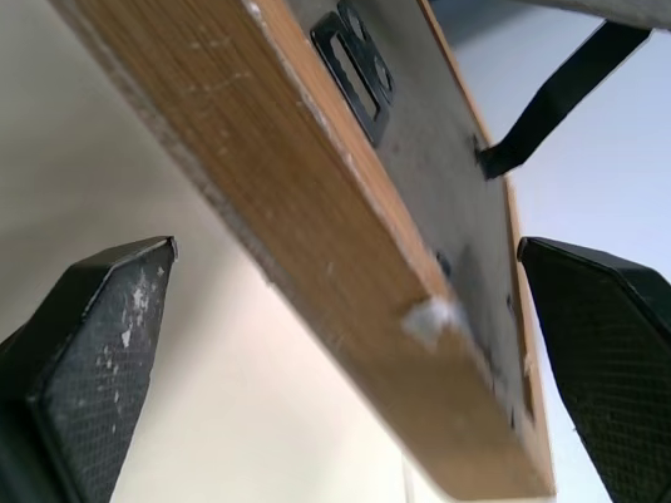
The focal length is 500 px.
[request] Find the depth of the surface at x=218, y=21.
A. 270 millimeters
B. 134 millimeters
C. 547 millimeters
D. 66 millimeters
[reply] D
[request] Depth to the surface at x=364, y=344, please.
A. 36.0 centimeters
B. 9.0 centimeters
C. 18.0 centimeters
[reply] B
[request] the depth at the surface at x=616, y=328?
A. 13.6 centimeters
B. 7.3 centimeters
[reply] B
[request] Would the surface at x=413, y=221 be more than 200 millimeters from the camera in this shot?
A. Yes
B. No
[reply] B
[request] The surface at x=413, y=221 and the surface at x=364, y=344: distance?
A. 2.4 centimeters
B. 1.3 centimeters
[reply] A
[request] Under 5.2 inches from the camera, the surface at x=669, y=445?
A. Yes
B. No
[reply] A
